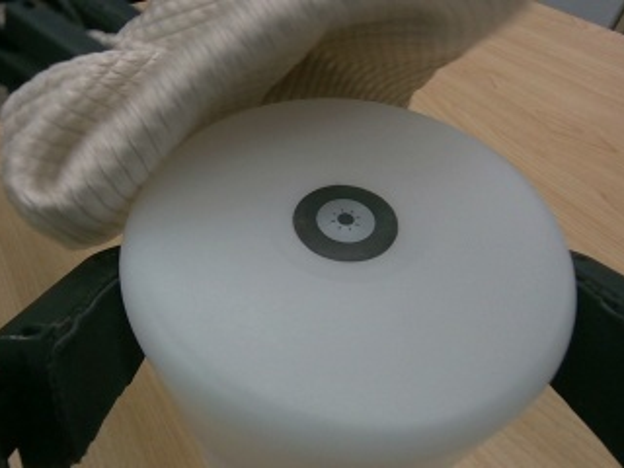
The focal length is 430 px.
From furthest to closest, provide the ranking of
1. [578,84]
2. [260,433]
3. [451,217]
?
[578,84]
[451,217]
[260,433]

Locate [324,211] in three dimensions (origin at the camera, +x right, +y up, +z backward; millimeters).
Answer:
(2, 4, -73)

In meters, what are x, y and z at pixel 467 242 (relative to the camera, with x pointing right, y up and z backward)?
(0.026, -0.001, -0.071)

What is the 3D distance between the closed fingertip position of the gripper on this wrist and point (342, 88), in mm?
46

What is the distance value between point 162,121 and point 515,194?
0.234 feet

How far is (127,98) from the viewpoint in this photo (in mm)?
86

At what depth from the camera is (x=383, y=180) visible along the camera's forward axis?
3.09 inches

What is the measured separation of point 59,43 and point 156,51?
0.76 inches

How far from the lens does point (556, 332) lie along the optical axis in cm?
6.3

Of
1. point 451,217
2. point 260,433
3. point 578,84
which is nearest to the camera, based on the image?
point 260,433

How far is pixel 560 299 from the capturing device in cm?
6.7

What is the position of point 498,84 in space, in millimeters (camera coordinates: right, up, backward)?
(151, 121, -348)

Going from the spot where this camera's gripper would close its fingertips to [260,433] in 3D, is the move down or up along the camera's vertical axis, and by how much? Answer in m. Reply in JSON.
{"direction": "down", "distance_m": 0.019}

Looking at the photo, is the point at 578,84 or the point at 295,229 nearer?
the point at 295,229

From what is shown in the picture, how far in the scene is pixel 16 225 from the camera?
0.755ft

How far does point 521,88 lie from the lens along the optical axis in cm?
34.6

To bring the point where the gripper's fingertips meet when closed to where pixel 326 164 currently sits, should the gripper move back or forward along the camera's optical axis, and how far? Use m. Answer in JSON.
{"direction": "back", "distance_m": 0.033}

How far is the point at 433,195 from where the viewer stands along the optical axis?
7.7 centimetres

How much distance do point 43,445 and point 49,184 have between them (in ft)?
0.166

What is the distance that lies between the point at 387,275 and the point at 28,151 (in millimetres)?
75

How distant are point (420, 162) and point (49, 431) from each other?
0.076 meters

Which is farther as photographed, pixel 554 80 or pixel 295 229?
pixel 554 80

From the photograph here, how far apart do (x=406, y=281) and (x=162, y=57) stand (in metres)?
0.069

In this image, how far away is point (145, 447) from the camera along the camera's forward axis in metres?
0.160

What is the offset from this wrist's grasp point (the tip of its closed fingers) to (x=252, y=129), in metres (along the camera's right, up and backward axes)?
(-0.016, 0.027, 0.028)

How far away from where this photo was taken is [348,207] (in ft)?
0.242
